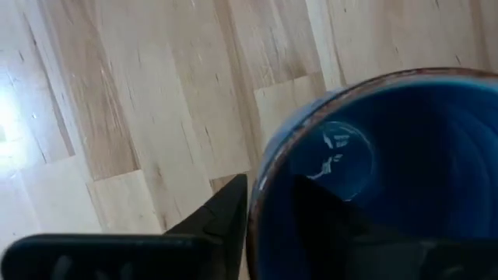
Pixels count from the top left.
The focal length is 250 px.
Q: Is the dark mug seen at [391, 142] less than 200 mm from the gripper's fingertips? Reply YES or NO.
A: YES
